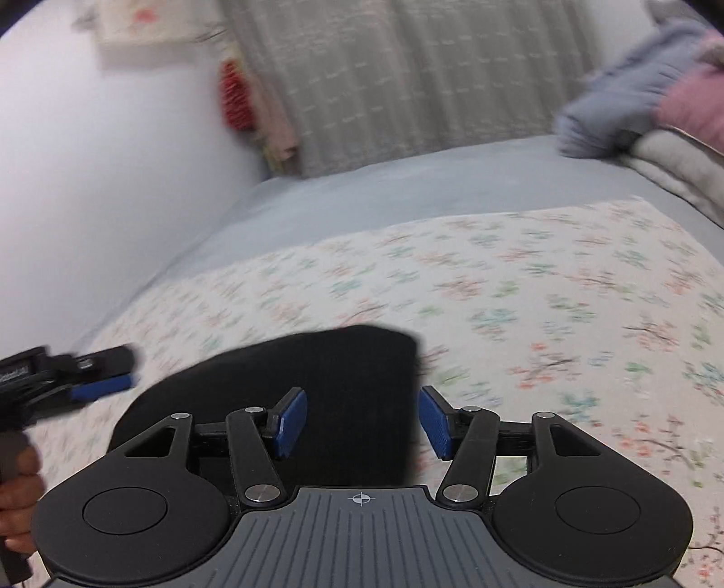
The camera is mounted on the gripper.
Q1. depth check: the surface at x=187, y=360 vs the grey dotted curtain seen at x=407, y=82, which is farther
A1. The grey dotted curtain seen at x=407, y=82, I'd say.

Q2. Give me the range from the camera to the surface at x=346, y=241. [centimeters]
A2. Around 63.0 centimeters.

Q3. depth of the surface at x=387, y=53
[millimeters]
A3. Looks like 1655 millimeters.

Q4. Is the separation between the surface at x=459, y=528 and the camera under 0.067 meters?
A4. Yes.

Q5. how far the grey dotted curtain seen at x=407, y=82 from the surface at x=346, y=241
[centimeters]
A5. My estimate is 174.6 centimeters.

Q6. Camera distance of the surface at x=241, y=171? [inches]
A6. About 86.4 inches from the camera.

